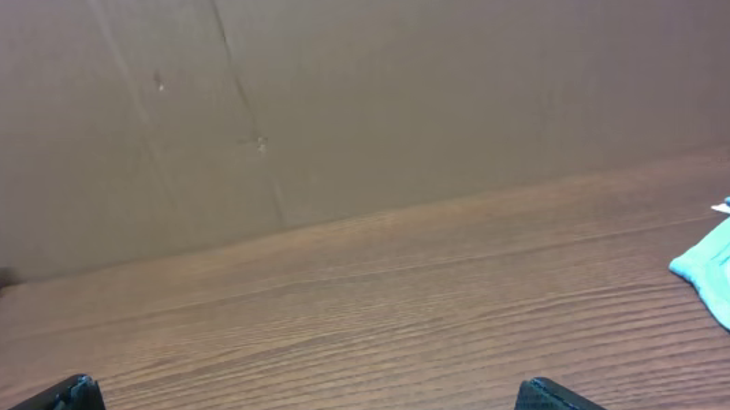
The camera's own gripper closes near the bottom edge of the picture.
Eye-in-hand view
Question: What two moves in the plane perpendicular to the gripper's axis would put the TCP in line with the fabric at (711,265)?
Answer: 12.7 inches right, 3.8 inches down.

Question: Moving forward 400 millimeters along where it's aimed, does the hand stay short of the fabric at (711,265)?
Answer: Nope.

